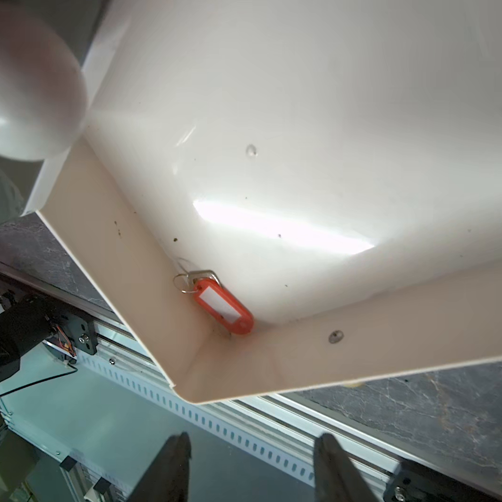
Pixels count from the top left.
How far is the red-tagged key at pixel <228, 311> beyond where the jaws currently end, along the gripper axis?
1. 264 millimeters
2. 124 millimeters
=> 2.
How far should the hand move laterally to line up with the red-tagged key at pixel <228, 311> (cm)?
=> left 1.4 centimeters
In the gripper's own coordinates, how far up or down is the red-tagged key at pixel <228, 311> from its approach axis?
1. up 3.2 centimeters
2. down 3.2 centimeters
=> 2.
